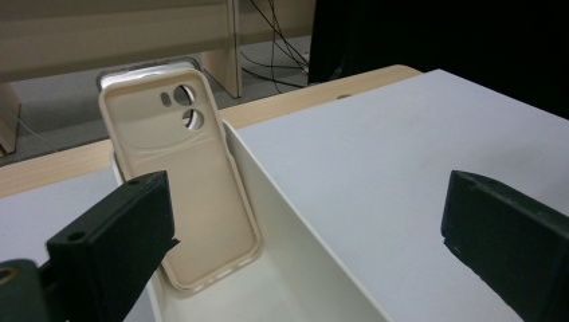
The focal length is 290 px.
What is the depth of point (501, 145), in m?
0.425
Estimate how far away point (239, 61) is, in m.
1.732
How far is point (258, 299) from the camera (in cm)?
23.5
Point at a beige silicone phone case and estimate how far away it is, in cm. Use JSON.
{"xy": [167, 133], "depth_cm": 23.3}
